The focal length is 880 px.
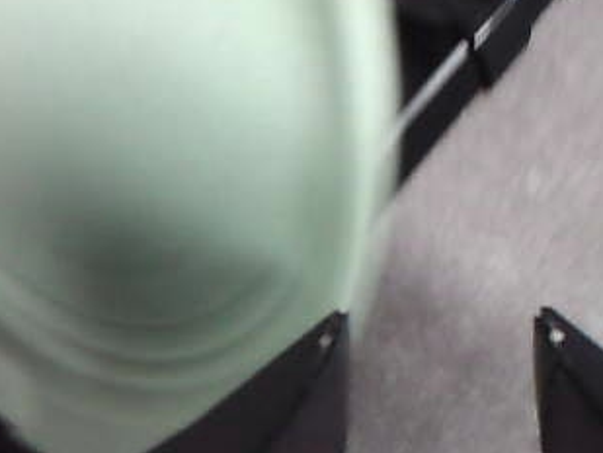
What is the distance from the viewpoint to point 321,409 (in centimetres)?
11.4

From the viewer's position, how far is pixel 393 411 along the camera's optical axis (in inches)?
9.52

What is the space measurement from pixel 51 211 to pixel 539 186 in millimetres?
135

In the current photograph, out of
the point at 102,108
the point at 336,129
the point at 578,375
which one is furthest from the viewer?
the point at 102,108

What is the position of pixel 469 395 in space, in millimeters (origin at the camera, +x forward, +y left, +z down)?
(239, -45, 46)

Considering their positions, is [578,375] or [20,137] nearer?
[578,375]

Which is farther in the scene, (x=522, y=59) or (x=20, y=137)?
(x=522, y=59)

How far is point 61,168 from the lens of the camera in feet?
0.700

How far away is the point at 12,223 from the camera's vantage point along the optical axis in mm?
226

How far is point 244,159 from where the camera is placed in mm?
185

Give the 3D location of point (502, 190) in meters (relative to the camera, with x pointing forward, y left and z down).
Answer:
(0.262, -0.060, -0.011)

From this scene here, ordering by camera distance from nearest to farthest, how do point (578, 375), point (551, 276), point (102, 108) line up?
1. point (578, 375)
2. point (102, 108)
3. point (551, 276)

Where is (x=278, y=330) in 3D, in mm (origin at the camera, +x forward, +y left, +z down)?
(193, 5, 22)

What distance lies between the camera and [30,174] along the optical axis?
21.8cm

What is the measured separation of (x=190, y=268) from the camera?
0.206 meters

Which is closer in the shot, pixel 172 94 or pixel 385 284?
pixel 172 94

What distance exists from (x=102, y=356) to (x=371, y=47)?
0.344ft

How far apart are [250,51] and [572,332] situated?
0.287ft

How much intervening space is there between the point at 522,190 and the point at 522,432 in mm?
71

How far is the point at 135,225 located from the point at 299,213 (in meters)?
0.046

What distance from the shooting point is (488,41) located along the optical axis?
0.259m

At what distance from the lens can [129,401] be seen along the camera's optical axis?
0.224 meters

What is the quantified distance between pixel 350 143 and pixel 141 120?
5.1cm
